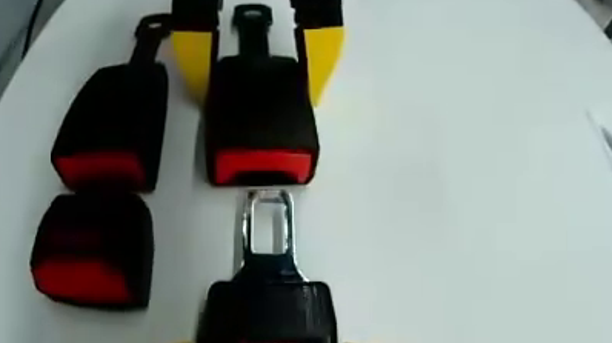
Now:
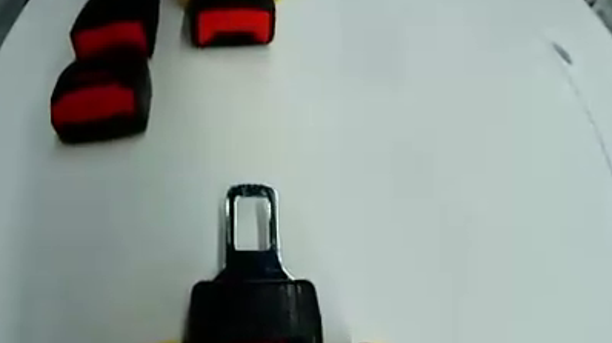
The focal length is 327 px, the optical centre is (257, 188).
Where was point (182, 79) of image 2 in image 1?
[193, 225]
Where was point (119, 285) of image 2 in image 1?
out of view
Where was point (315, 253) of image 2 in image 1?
out of view
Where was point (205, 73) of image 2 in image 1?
[219, 218]
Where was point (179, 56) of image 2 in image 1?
[191, 186]
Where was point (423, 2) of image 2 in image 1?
[481, 96]
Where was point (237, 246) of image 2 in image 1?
moved
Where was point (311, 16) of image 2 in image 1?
[355, 128]
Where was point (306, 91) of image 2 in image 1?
[342, 252]
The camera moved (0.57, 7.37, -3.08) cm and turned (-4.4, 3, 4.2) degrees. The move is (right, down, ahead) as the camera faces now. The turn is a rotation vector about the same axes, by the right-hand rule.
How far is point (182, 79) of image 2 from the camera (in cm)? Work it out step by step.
Same point in image 1: (193, 225)
Lens distortion: too large to triangulate
Depth by eye ≈ 18.5 cm
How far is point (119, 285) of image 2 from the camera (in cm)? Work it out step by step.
Same point in image 1: out of view, so can't triangulate
Depth by eye ≈ 13.8 cm
